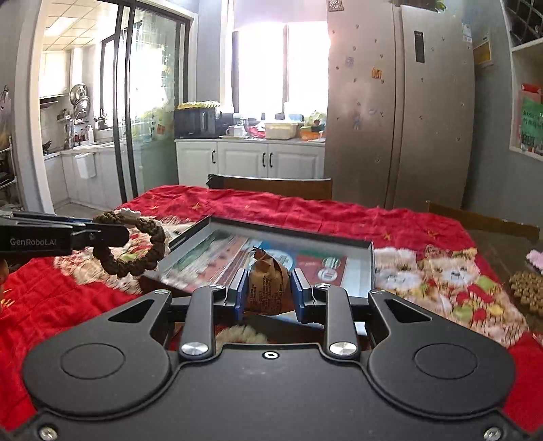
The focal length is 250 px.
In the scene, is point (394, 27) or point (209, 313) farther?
point (394, 27)

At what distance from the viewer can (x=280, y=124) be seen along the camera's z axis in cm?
192.2

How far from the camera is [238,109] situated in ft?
7.596

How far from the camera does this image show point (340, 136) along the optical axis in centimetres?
135.1

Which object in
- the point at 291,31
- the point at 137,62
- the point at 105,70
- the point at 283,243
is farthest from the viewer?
the point at 105,70

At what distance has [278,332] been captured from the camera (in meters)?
0.254

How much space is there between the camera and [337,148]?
4.529ft

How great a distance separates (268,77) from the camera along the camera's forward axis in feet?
6.978

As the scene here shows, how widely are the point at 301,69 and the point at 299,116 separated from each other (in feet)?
1.493

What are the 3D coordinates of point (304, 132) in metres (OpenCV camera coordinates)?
(0.272, -0.642, 1.918)

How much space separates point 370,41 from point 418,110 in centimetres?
47.0

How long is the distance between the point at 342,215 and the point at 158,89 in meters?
2.137

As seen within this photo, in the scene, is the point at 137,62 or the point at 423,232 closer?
the point at 423,232

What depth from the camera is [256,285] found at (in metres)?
0.130

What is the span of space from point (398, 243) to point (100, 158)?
283.7cm

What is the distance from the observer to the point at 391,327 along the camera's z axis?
61mm

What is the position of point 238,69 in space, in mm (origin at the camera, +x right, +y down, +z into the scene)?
(-319, -1426, 2190)

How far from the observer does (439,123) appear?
44.11 inches

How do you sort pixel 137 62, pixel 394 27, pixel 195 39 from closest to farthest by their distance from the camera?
1. pixel 394 27
2. pixel 137 62
3. pixel 195 39

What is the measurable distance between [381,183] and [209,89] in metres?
1.849

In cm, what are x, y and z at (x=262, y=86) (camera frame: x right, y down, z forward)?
(-7.2, -119.9, 217.8)

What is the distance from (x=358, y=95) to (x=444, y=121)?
0.521 meters

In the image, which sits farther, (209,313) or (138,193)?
(138,193)
